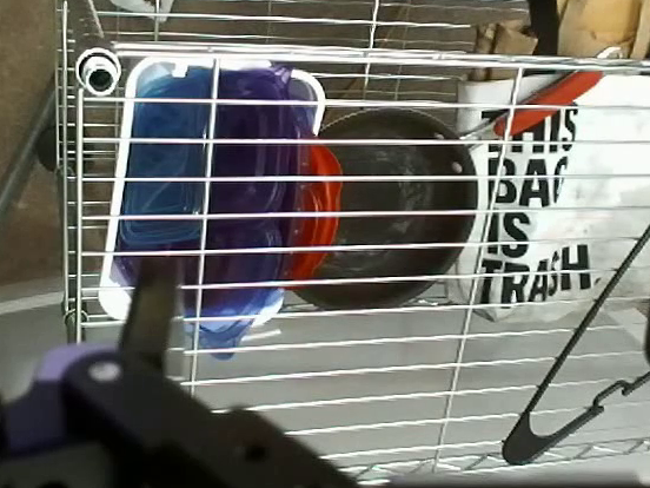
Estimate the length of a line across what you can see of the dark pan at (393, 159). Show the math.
Actual span ≈ 21.7 cm
Edges: (374, 306), (408, 110)
Span in pixels = √((408 - 374)² + (306 - 110)²) = 199 px
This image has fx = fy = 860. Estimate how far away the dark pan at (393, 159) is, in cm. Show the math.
Depth = focal length · actual span / span in pixels = 860 · 21.7 / 199 = 93.8 cm
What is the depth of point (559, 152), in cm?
98.0
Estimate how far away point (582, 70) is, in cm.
94.4
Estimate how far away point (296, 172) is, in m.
0.829
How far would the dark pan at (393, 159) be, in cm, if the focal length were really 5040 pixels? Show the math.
Depth = focal length · actual span / span in pixels = 5040 · 21.7 / 199 = 549.6 cm
